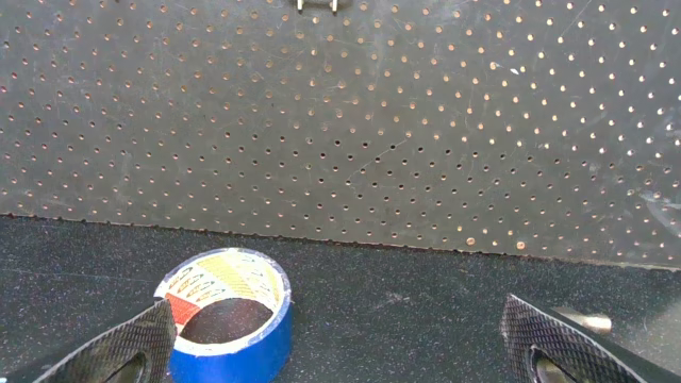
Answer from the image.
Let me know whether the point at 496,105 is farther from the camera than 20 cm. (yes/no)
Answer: yes
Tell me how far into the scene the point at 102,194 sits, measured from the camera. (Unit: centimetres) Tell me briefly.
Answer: It's 35.0 cm away.
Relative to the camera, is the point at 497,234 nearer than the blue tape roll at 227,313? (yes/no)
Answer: no
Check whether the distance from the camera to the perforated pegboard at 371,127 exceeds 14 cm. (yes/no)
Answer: yes
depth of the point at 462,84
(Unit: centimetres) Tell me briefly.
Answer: The point at 462,84 sits about 29.8 cm away.
